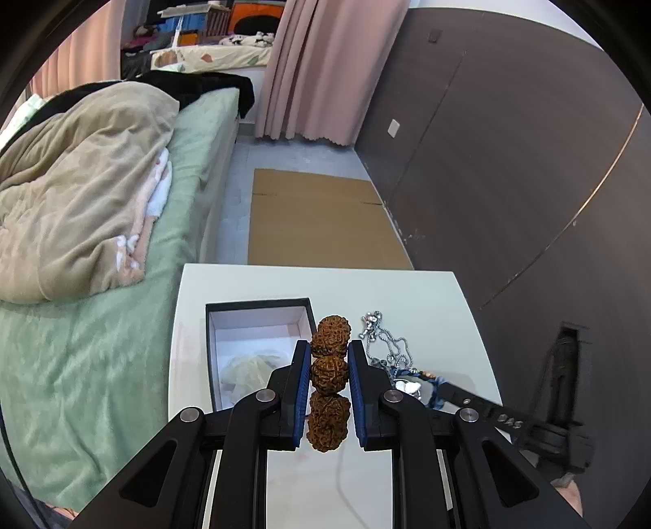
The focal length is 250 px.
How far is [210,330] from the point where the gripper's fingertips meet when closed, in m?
0.140

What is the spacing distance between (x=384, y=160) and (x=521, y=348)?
1159 millimetres

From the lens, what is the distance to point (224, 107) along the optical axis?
2.212 feet

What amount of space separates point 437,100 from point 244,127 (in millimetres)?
1158

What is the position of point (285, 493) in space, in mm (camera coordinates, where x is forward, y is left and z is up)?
(180, 42, -208)

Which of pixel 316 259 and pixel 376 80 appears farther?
pixel 376 80

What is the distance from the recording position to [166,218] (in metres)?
0.342

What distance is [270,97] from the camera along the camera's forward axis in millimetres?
1125

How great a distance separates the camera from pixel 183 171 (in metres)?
0.422

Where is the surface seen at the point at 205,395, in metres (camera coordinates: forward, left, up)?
(0.218, 0.126, -0.116)

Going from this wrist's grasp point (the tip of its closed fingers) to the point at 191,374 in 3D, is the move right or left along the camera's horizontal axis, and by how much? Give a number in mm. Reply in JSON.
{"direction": "left", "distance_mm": 144}

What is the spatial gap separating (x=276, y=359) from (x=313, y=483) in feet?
0.462

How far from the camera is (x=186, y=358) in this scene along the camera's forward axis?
9.17 inches

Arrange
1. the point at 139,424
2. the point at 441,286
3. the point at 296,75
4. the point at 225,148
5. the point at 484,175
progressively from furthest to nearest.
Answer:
the point at 296,75, the point at 225,148, the point at 484,175, the point at 441,286, the point at 139,424

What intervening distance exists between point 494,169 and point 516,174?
9.3 cm

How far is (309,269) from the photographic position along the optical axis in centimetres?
34.7

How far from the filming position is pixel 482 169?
658 mm

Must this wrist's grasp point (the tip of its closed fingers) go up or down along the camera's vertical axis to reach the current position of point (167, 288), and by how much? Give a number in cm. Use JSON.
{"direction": "up", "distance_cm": 2.7}

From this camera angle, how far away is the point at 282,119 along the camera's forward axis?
50.07 inches

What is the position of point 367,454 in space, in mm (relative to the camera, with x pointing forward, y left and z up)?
(224, -43, -187)

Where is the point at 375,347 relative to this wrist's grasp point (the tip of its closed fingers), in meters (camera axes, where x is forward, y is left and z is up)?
(0.175, -0.060, -0.047)

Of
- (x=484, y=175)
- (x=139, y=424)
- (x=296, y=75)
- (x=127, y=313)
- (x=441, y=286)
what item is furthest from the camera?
(x=296, y=75)

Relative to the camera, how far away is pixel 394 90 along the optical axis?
1.072 meters

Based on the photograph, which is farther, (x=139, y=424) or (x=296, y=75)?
(x=296, y=75)

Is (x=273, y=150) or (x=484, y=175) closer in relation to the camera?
(x=484, y=175)

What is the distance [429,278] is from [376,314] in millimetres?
137

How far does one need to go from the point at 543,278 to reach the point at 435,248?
0.482 meters
